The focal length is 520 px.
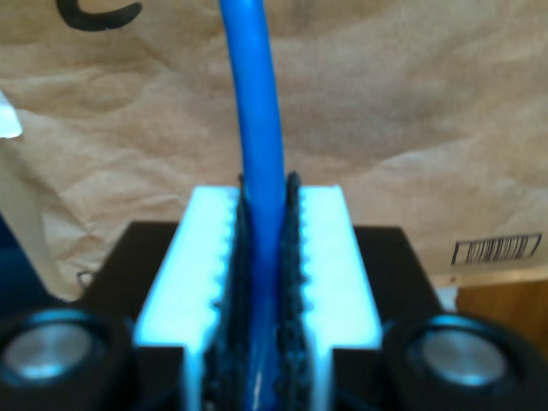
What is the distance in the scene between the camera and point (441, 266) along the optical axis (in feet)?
1.686

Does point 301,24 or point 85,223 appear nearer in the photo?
point 301,24

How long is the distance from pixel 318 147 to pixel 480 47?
0.450 feet

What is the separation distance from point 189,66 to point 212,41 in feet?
0.086

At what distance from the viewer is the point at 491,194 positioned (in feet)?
1.485

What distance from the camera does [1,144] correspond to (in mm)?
416

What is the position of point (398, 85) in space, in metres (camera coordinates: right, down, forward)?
(0.086, -0.087, 0.383)

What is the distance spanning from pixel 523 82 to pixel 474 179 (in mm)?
91

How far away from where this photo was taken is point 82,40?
1.183 ft

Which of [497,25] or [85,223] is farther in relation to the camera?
[85,223]

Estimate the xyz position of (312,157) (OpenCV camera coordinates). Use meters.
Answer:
(0.026, -0.037, 0.426)

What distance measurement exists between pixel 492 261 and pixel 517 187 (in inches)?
3.73

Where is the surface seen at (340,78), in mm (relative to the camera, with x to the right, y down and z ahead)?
(44, -91, 379)

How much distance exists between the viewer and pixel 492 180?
0.442 m

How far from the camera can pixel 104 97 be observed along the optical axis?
0.390 meters

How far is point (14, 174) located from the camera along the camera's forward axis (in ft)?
1.433

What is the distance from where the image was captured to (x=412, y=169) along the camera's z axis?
43.5cm

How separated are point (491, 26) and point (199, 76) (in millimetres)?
204

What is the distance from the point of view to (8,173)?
1.429ft

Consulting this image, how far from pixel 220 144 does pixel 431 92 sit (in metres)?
0.167
